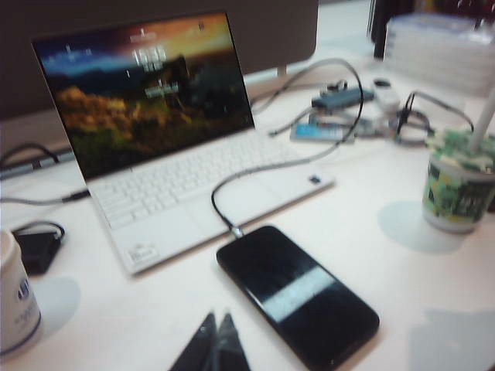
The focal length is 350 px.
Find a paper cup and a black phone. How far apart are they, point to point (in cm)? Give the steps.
Paper cup: at (458, 196), depth: about 37.1 cm
Black phone: at (317, 314), depth: about 31.2 cm
Offset across the image: about 18.9 cm
Depth offset = 37.1 - 31.2 = 5.9 cm
Distance = sqrt(offset across the image^2 + depth offset^2) = sqrt(18.9^2 + 5.9^2) = 19.8 cm
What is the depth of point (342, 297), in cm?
32.7
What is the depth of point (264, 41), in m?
0.812
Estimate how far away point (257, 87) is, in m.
0.830
